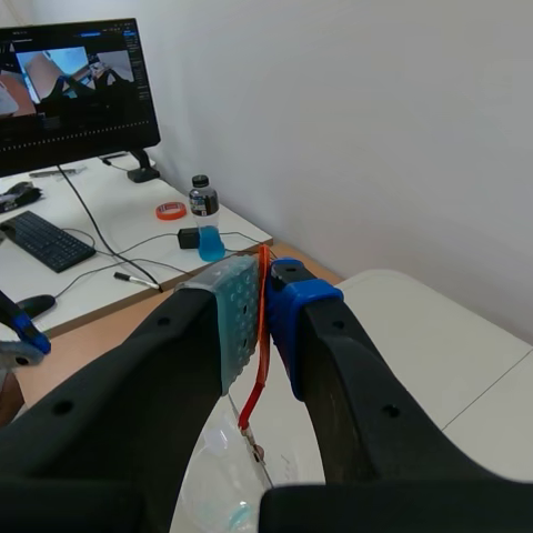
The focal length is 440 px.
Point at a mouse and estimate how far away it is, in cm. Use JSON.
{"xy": [34, 305], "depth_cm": 97.9}
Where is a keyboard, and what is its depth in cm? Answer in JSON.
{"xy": [57, 249], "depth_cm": 119.9}
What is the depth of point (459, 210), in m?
0.741
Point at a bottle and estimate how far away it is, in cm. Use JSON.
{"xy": [202, 197], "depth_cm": 105.4}
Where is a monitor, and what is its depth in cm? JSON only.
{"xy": [39, 97], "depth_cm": 120.3}
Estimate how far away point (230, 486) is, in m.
0.425
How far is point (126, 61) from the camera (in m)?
1.284
